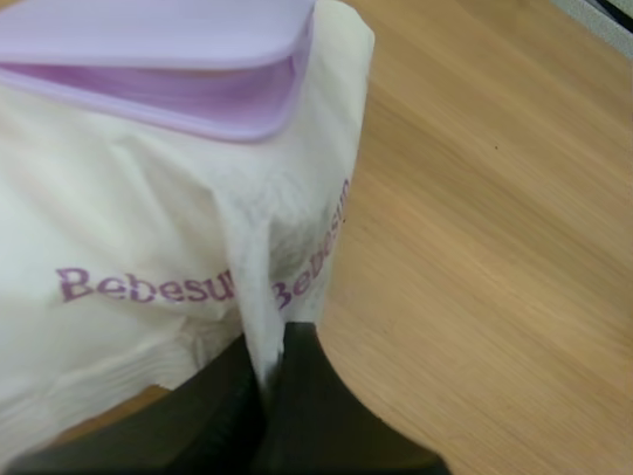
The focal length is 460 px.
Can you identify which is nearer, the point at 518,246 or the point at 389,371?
the point at 389,371

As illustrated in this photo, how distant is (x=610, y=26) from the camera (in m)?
0.57

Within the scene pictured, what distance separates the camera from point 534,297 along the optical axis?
0.25 metres

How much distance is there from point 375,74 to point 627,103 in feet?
1.12

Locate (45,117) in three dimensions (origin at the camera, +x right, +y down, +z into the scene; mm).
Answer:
(-65, -29, 109)

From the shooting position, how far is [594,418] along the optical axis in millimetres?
224

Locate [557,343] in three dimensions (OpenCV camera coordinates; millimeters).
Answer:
(130, 57, 242)

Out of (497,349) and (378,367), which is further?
(497,349)

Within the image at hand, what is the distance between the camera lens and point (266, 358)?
0.324 ft

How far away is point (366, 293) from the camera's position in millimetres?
214

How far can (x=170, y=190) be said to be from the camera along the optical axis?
0.11 m

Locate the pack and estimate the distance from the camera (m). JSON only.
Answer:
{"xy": [125, 213], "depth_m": 0.113}

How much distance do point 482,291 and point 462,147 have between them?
113mm

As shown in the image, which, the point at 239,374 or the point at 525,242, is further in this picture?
the point at 525,242

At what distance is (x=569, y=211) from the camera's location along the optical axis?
1.037 feet

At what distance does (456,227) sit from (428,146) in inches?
2.47

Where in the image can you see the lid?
[150,38]

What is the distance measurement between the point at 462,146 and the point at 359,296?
6.11 inches

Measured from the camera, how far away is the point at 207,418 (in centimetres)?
7.4
